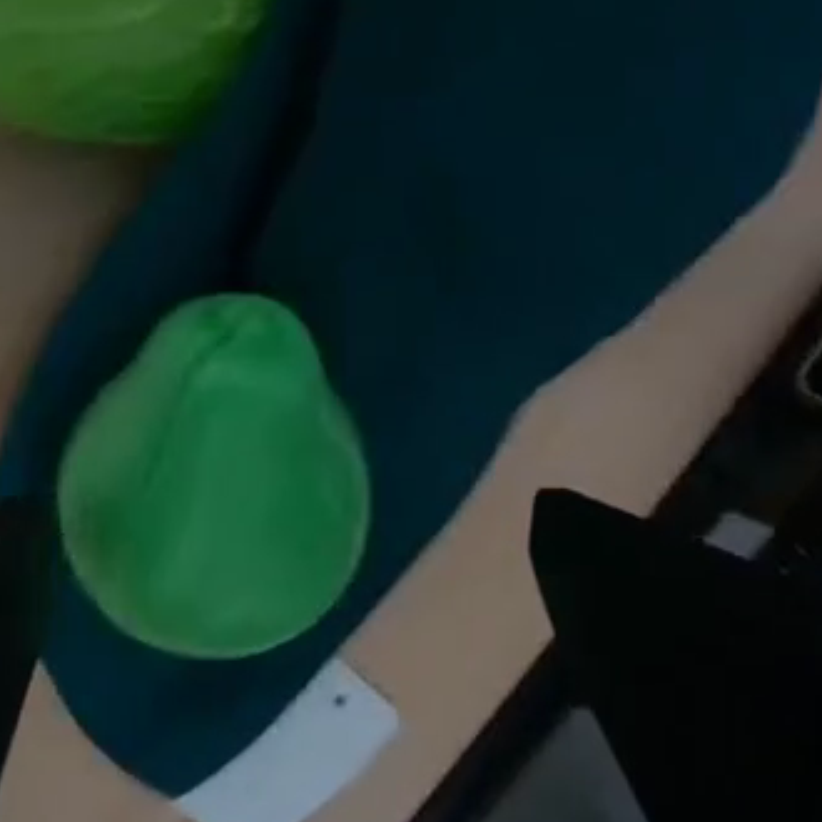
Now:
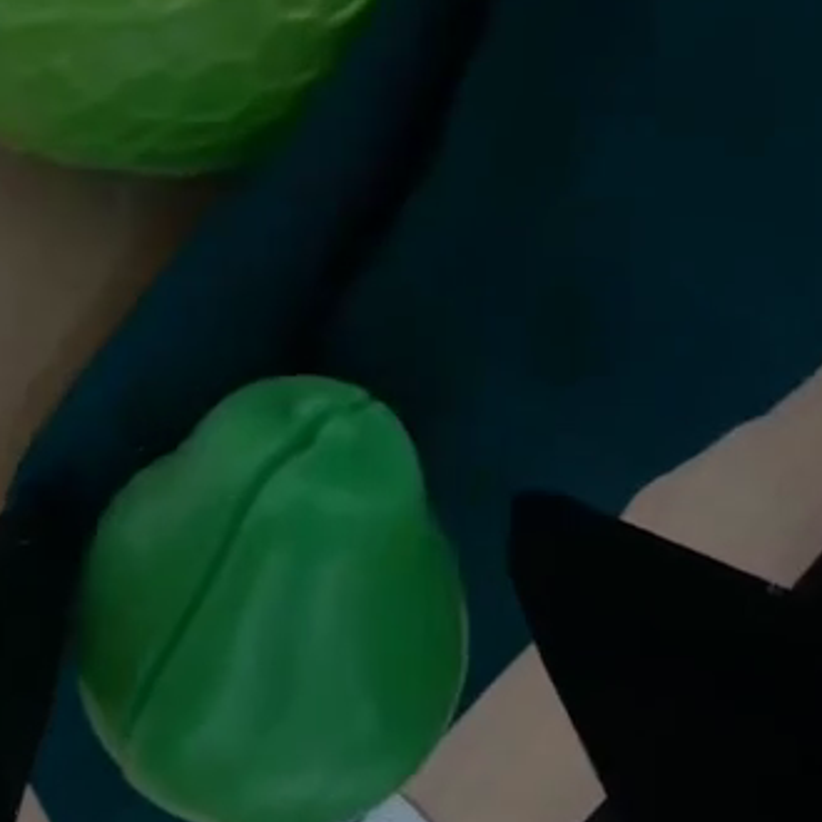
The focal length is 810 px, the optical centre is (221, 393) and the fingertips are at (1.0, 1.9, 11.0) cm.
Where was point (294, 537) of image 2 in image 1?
[223, 403]
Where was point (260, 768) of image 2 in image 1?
[211, 597]
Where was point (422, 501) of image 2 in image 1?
[322, 380]
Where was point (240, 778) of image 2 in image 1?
[198, 606]
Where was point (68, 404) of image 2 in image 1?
[51, 339]
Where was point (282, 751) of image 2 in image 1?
[227, 582]
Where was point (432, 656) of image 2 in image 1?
[338, 502]
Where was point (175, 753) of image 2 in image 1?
[148, 589]
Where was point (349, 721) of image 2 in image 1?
[275, 556]
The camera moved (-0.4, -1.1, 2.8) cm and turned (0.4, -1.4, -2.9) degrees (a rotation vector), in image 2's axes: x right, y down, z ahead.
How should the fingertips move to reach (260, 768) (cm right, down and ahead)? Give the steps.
In image 1: (211, 597)
Lens distortion: small
Corrected for the turn = (211, 597) rotated by (-0.4, 1.4, 2.9) degrees = (220, 603)
Shift in y = 603 - 768 = -165 px
Pixels from centre = 603 - 393 = 210 px
Depth = (focal length * move down - pixels from centre * move ahead) / shift = (810 * (-1.1) - 210 * 2.8) / (-165) = (-891 - 588) / (-165) = -1479 / (-165) = 9.0 cm
Right of the camera = (x - centre x) * depth / focal length = (260 - 221) * 9.0 / 810 = 0.4 cm
Down from the camera = (y - centre y) * depth / focal length = (768 - 393) * 9.0 / 810 = 4.2 cm
Offset = (right, down, depth) - fingertips = (0.4, 4.2, 9.0) - (1.0, 1.9, 11.0) = (-0.6, 2.3, -2.0) cm
Between the fingers? maybe
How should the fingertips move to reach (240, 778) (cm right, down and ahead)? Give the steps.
In image 1: (198, 606)
Lens distortion: small
Corrected for the turn = (198, 606) rotated by (-0.4, 1.4, 2.9) degrees = (207, 611)
Shift in y = 611 - 778 = -167 px
Pixels from centre = 611 - 393 = 218 px
Depth = (focal length * move down - pixels from centre * move ahead) / shift = (810 * (-1.1) - 218 * 2.8) / (-167) = (-891 - 610.4) / (-167) = -1501.4 / (-167) = 9.0 cm
Right of the camera = (x - centre x) * depth / focal length = (240 - 221) * 9.0 / 810 = 0.2 cm
Down from the camera = (y - centre y) * depth / focal length = (778 - 393) * 9.0 / 810 = 4.3 cm
Offset = (right, down, depth) - fingertips = (0.2, 4.3, 9.0) - (1.0, 1.9, 11.0) = (-0.8, 2.4, -2.0) cm
Between the fingers? maybe
